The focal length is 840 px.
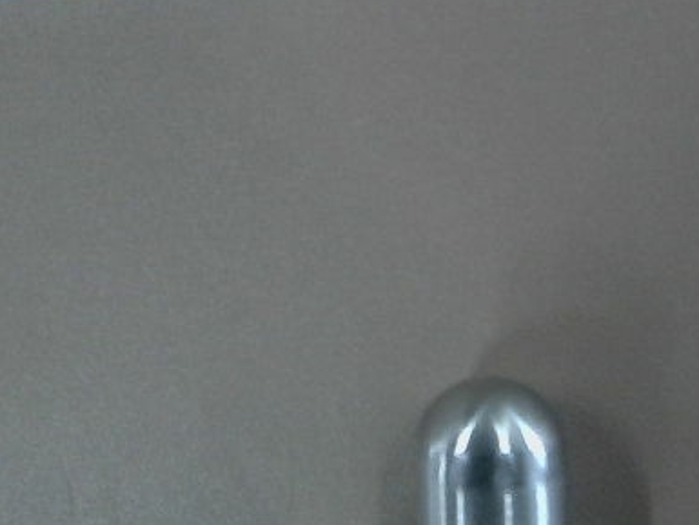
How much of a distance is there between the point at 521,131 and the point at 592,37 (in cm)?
1.9

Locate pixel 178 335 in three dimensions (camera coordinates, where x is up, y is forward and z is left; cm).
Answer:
(-1.4, 16.5, 3.2)

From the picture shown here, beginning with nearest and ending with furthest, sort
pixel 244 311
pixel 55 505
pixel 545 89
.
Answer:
pixel 545 89, pixel 244 311, pixel 55 505

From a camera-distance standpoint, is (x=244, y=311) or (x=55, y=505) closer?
(x=244, y=311)

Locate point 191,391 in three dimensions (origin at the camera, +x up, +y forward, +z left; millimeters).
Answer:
(-24, 166, 30)

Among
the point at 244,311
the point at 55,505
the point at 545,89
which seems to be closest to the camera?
the point at 545,89

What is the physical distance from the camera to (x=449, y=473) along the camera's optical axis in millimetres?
140

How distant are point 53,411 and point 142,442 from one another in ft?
0.07

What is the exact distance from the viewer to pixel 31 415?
0.18 m

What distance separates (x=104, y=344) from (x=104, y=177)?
3.3 centimetres

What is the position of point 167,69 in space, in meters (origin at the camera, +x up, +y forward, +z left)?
(0.035, 0.155, 0.033)

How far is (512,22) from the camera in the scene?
0.14 metres

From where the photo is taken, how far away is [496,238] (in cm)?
14.3

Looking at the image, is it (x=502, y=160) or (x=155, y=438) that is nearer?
(x=502, y=160)

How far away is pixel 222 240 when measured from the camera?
15.8cm

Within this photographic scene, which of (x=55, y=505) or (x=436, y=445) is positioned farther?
(x=55, y=505)

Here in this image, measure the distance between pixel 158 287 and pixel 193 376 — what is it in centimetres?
1.8

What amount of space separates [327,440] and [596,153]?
0.236 feet

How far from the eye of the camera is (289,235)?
154mm

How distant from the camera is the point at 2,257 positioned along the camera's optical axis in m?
0.17

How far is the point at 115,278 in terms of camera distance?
0.545 ft

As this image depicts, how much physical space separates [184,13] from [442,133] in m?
0.05

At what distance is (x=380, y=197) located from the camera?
14.8cm
